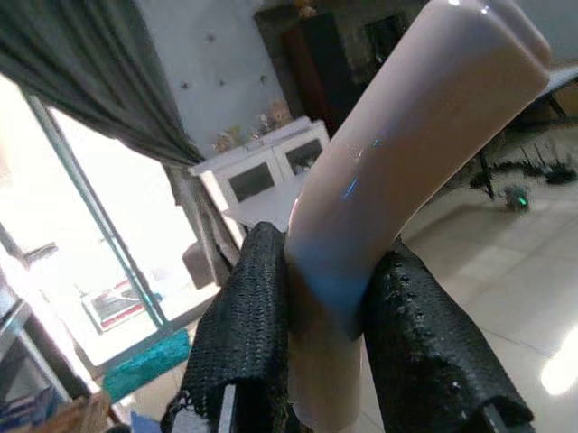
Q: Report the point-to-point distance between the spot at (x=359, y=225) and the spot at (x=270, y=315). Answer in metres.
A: 0.024 meters
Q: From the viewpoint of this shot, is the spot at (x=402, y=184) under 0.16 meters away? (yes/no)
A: yes
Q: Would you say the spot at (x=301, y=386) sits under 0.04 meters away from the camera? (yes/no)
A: no
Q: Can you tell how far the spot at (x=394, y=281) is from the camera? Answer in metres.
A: 0.071 meters
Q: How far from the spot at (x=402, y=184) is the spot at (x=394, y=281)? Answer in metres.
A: 0.019 meters
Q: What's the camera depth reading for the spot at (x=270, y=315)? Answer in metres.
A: 0.061 meters
